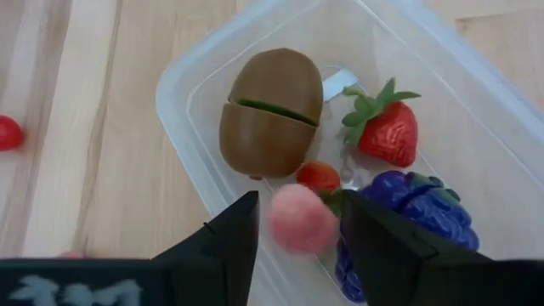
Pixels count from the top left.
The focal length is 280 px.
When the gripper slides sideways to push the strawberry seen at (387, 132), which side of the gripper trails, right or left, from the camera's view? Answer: left
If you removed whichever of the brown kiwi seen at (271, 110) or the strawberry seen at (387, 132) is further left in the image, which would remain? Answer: the strawberry
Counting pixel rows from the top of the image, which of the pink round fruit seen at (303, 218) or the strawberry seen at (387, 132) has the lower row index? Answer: the strawberry
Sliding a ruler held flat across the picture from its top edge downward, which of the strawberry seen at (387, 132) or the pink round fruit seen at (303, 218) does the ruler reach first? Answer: the strawberry
